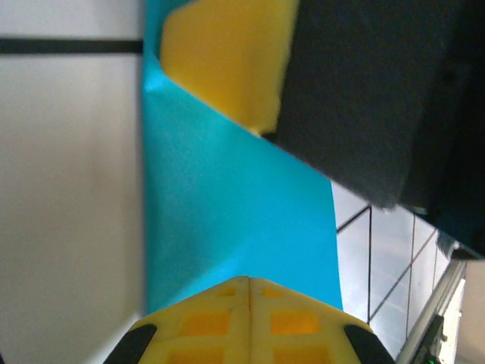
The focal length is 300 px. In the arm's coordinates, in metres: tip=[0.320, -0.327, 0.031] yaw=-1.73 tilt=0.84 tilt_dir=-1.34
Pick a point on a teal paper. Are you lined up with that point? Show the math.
Teal paper: at (236, 208)
Going straight down, the gripper lands at: (203, 271)
Offset right in the image ≈ 0.017 m
Offset up in the image ≈ 0.020 m
Image right, in the arm's axes = (cos(yaw), sin(yaw)) = (cos(-1.73), sin(-1.73)) = (-0.159, -0.987)
Image up, in the arm's axes = (-sin(yaw), cos(yaw)) = (0.987, -0.159)
Move = offset right × image right + offset up × image up = 0.017 × (-0.159, -0.987) + 0.020 × (0.987, -0.159) = (0.017, -0.020) m
Goal = tip + move = (0.320, -0.327) + (0.017, -0.020) = (0.337, -0.347) m
Distance to move = √(0.017² + (-0.020)²) = 0.026 m
Lined up (within 0.02 m)? 0.026 ≥ 0.02, so no
